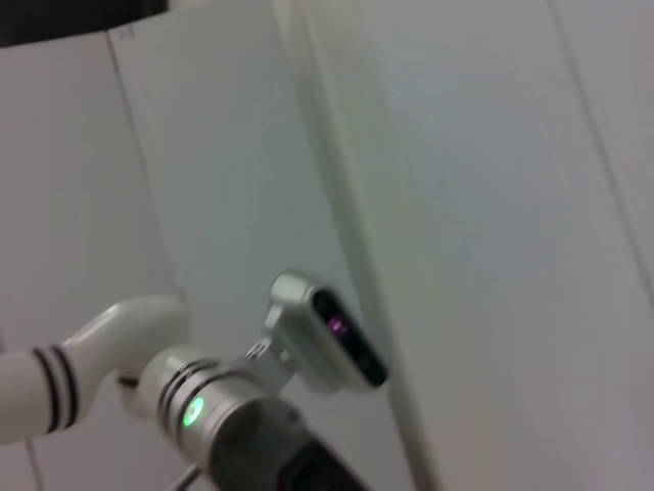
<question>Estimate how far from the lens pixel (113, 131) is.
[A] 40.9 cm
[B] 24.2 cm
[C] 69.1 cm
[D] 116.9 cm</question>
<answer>[D] 116.9 cm</answer>
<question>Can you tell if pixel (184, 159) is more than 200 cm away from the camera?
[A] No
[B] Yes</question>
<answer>[A] No</answer>
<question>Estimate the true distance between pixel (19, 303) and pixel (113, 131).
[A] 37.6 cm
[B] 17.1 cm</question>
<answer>[A] 37.6 cm</answer>
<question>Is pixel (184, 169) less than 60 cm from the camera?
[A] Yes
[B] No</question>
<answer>[B] No</answer>
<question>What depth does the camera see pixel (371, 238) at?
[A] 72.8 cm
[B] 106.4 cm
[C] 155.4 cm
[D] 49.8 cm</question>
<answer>[B] 106.4 cm</answer>
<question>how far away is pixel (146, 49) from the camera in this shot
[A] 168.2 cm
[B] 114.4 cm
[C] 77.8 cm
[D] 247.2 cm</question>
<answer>[B] 114.4 cm</answer>
